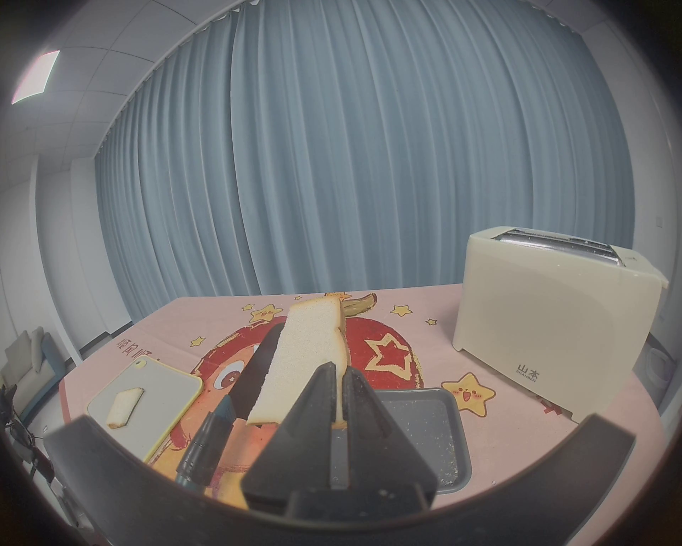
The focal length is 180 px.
Which is the far one, the bread slice at (304, 351) or the spot at (174, 277)?

The spot at (174, 277).

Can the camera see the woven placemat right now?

No.

distance from the spot at (291, 280) to the spot at (378, 208), in cm?

About 61.8 cm.

